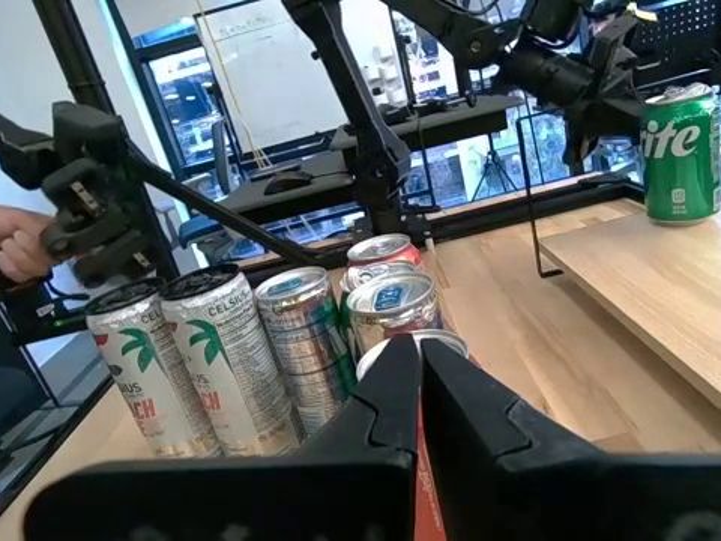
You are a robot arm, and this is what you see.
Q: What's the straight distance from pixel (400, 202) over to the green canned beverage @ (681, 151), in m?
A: 0.388
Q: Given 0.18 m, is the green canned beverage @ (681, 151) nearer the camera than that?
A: No
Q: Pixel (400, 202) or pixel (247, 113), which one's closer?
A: pixel (400, 202)
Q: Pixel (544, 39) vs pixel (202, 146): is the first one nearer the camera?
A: Yes
